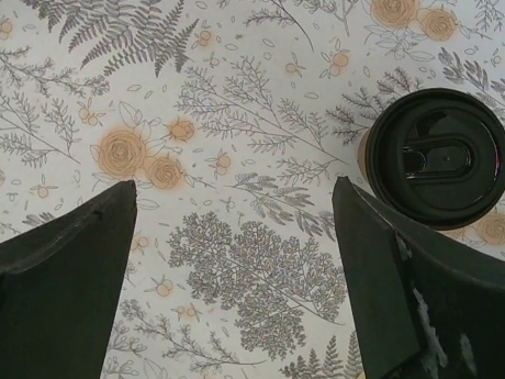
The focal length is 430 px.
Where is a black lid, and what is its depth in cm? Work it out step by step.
Position in the image: (439, 153)
Edge pixels: (374, 124), (504, 188)
Apparent size = sqrt((504 - 374)**2 + (188 - 124)**2) = 145 px
Physical size ~ 8.5 cm
Depth = focal length * physical size / apparent size = 430 * 8.5 / 145 = 25.2 cm
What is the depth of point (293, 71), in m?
0.367
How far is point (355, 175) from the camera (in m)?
0.361
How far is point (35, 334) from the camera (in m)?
0.078
